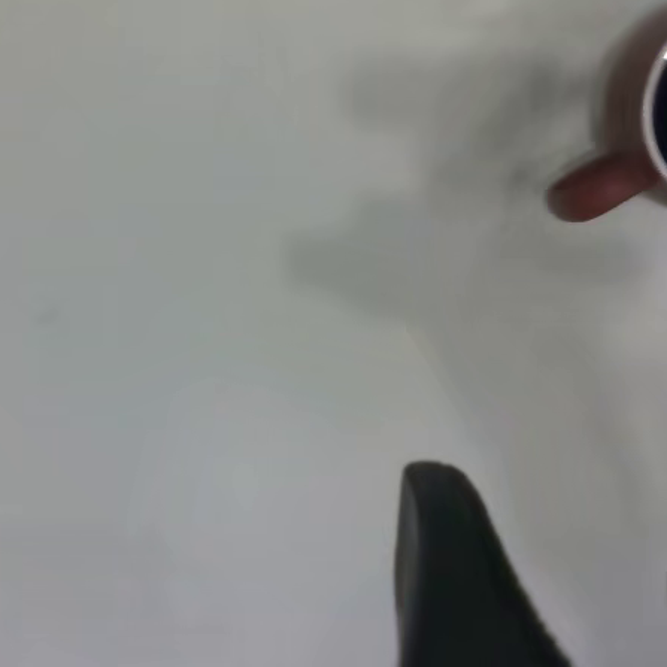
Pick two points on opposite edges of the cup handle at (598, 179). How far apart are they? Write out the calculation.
Actual span ≈ 2.2 cm
Endpoints: (589, 163), (614, 207)
Apparent span = √((614 - 589)² + (207 - 163)²) = 51 px
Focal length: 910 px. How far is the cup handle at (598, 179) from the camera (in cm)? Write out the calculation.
Depth = focal length × actual span / apparent span = 910 × 2.2 / 51 = 39.3 cm
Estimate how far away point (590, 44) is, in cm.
43.2
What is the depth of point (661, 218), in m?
0.441
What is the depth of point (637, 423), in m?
0.466
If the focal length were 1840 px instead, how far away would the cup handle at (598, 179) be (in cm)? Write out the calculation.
Depth = focal length × actual span / apparent span = 1840 × 2.2 / 51 = 79.4 cm
